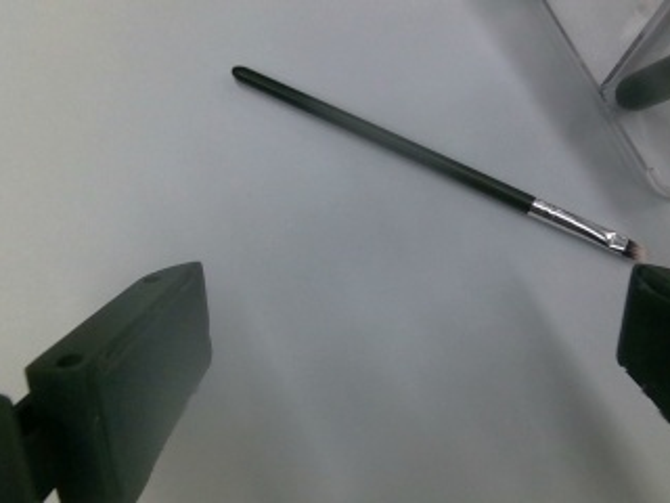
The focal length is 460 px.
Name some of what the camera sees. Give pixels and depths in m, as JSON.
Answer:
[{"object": "thin brush", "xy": [421, 158], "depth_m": 0.150}]

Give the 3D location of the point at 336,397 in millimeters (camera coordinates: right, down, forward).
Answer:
(1, 46, 145)

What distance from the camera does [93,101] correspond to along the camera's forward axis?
0.592ft

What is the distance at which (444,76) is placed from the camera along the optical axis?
155 millimetres

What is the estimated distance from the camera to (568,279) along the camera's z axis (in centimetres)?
13.6

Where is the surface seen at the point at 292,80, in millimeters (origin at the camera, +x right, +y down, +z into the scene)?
(-15, -62, 166)

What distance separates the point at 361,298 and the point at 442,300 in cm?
2.6

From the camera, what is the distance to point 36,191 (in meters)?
0.179

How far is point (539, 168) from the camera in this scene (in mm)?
144

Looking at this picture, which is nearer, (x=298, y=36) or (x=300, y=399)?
(x=300, y=399)

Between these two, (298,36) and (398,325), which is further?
(298,36)

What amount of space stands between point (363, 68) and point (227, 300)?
9.4 cm

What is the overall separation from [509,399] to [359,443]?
4.8 centimetres

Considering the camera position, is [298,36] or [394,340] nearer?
[394,340]

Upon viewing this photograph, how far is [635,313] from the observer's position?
0.270 feet

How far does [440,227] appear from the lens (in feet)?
0.482

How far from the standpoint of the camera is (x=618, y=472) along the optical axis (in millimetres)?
125

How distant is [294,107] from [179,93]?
0.148 ft
